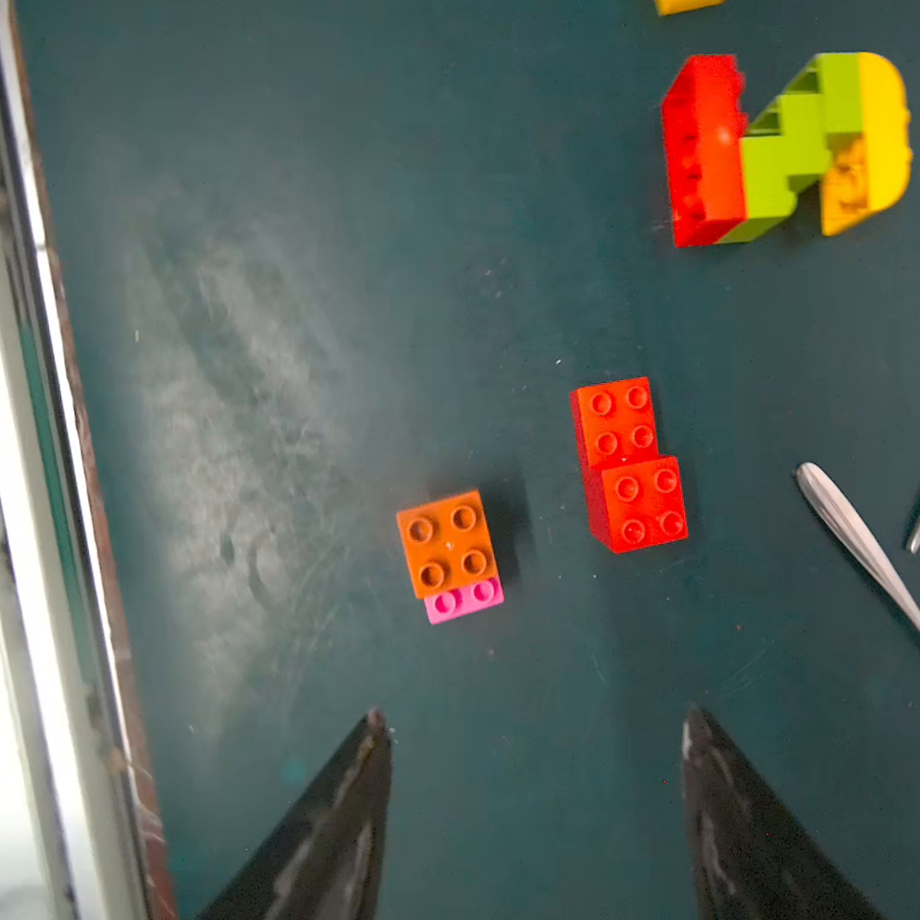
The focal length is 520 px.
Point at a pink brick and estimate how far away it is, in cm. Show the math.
Pixel: (458, 602)
Endpoints: (427, 611), (502, 590)
Span in pixels = sqrt((502 - 427)^2 + (611 - 590)^2) = 78 px
Real span ≈ 3.2 cm
Depth = focal length * real span / span in pixels = 520 * 3.2 / 78 = 21.3 cm
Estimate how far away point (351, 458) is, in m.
0.23
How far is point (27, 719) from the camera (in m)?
0.21
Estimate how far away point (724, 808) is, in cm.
7.6
